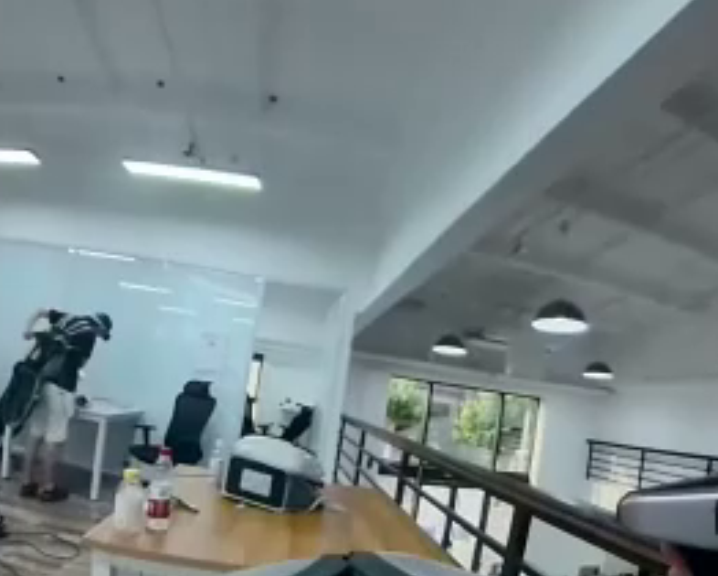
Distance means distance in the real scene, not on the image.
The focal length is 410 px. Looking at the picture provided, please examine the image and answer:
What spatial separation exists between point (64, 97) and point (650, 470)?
9923 millimetres

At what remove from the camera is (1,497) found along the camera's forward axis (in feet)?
7.559

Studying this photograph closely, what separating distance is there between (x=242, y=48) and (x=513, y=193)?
8.787 feet

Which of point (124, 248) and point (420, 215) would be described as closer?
point (420, 215)

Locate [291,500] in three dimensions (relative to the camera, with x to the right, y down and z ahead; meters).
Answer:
(-0.238, 0.747, 1.329)

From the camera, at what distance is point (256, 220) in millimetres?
4668

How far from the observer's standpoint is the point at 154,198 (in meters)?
4.557

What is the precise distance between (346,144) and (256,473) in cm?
348.7

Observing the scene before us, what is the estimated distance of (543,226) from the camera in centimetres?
466.8

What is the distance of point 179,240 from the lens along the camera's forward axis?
176.69 inches

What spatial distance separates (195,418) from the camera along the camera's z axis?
3.639m

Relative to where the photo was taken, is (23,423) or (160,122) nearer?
(23,423)

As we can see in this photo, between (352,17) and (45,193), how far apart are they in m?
4.117

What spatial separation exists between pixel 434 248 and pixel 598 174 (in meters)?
2.511

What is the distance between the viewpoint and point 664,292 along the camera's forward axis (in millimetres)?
5638

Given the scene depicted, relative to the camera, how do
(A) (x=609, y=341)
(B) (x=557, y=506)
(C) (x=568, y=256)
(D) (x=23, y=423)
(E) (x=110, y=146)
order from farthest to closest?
1. (A) (x=609, y=341)
2. (C) (x=568, y=256)
3. (E) (x=110, y=146)
4. (D) (x=23, y=423)
5. (B) (x=557, y=506)

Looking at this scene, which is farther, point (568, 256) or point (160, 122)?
point (568, 256)

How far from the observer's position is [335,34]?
3003 millimetres

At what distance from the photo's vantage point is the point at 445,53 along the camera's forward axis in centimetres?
290.8

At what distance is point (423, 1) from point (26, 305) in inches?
192.63

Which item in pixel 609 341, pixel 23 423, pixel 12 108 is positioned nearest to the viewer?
pixel 23 423

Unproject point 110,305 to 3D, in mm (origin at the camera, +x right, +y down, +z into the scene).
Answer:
(-2730, 141, 4168)

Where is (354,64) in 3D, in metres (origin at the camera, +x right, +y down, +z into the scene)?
(-0.029, -1.848, 3.276)
